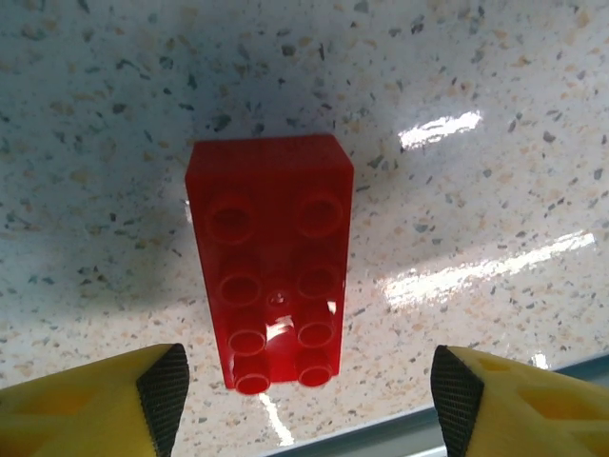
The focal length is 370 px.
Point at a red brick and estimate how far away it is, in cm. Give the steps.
Pixel: (271, 257)
Endpoints: (203, 269), (346, 261)
Span in pixels = √((346 − 203)² + (269 − 261)²) = 143 px
Physical span ≈ 3.1 cm
Depth = focal length × physical span / span in pixels = 370 × 3.1 / 143 = 8.0 cm
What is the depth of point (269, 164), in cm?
7.1
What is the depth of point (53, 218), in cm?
8.6
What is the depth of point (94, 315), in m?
0.10
